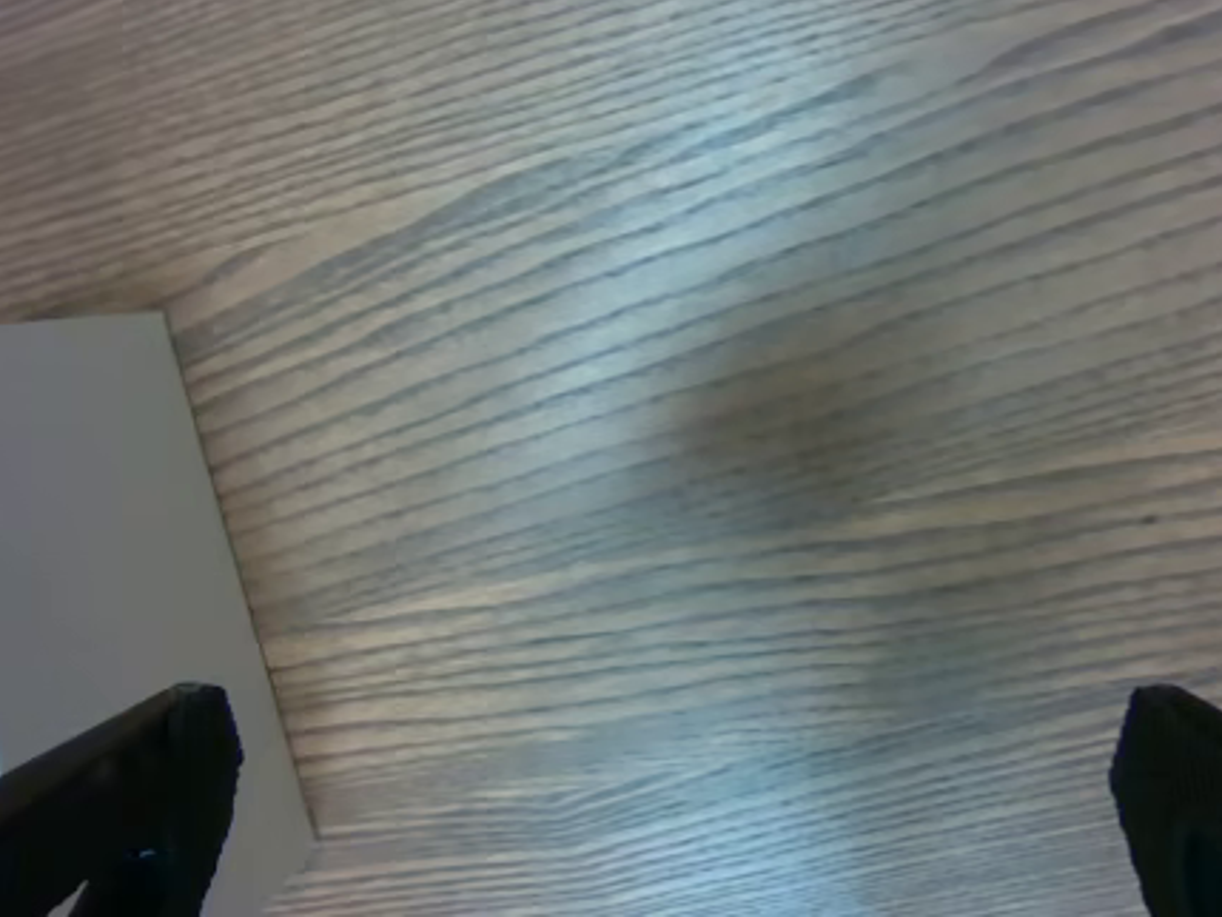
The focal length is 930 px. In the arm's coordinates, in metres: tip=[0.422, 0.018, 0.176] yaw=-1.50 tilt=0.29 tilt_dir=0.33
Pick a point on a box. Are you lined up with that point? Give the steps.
Box: pixel (27, 422)
Going straight down, the gripper lands at: (712, 428)
Error right in the image ≈ -0.167 m
Error up in the image ≈ 0.010 m
Image right, in the arm's axes = (cos(yaw), sin(yaw)) = (cos(-1.50), sin(-1.50)) = (0.071, -0.997)
Image up, in the arm's axes = (-sin(yaw), cos(yaw)) = (0.997, 0.071)
Move = error right · image right + error up · image up = -0.167 · (0.071, -0.997) + 0.010 · (0.997, 0.071) = (-0.002, 0.167) m
New position = tip + move = (0.422, 0.018) + (-0.002, 0.167) = (0.420, 0.185) m
Length of the move = √((-0.002)² + 0.167²) = 0.167 m
Lined up (within 0.02 m)? 0.167 ≥ 0.02, so no
